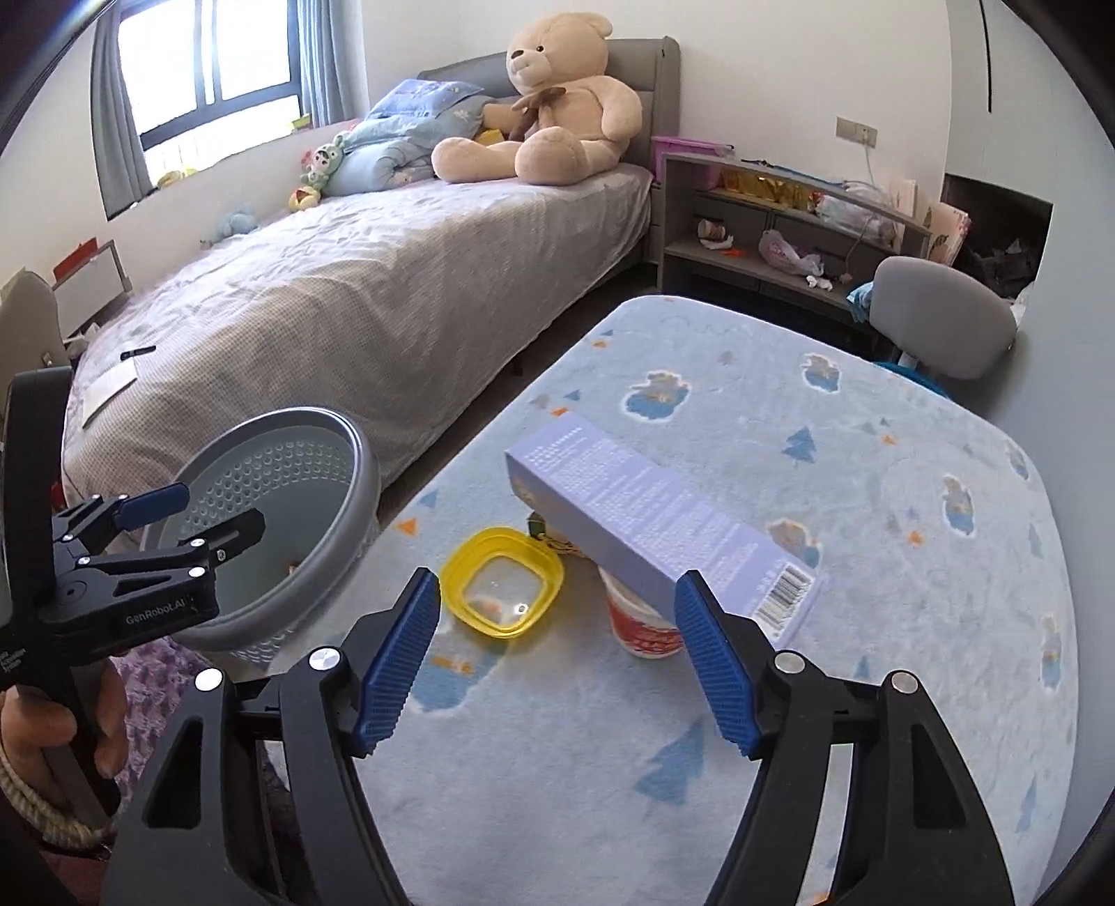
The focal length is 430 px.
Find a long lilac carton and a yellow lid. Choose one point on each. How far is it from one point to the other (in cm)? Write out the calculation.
Long lilac carton: at (633, 514), depth ≈ 17.4 cm
Yellow lid: at (501, 580), depth ≈ 27.7 cm
Difference in the image plane ≈ 8.8 cm
Depth difference = 27.7 - 17.4 = 10.3 cm
Distance = sqrt(difference in the image plane^2 + depth difference^2) = sqrt(8.8^2 + 10.3^2) = 13.5 cm
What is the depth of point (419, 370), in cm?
80.1
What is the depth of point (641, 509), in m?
0.18
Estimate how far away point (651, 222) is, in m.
1.41
